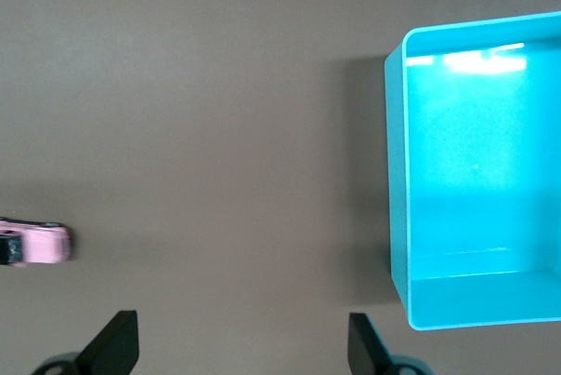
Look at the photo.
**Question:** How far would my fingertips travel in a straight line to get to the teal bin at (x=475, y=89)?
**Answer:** Approx. 42.6cm

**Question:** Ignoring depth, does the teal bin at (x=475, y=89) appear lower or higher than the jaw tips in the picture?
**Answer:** Higher

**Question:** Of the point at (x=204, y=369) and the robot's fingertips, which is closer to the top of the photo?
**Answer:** The robot's fingertips

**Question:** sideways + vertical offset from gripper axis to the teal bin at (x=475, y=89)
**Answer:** 26.8cm to the right and 15.0cm up

